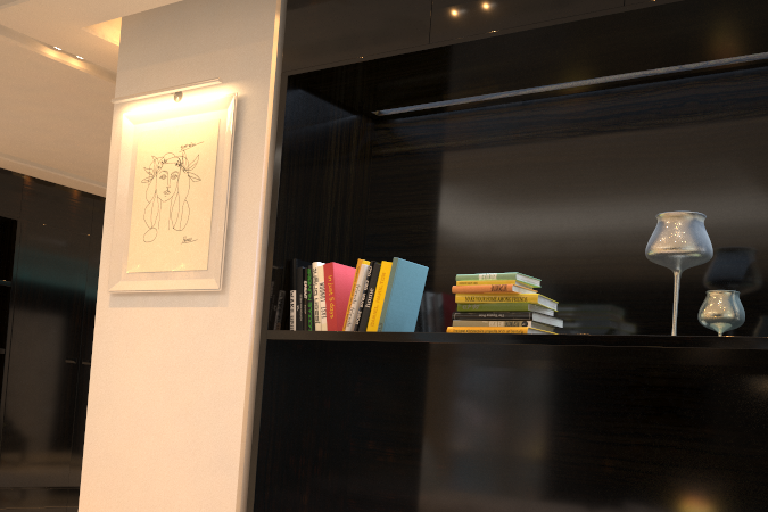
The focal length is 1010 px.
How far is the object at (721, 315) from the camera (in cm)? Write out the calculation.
Endpoints: (697, 313), (745, 313)
True size ≈ 13.3 cm
Size in pixels = 745 − 697 = 48 px
Depth = focal length × true size ÷ size in pixels = 1010 × 13.3 ÷ 48 = 279.9 cm
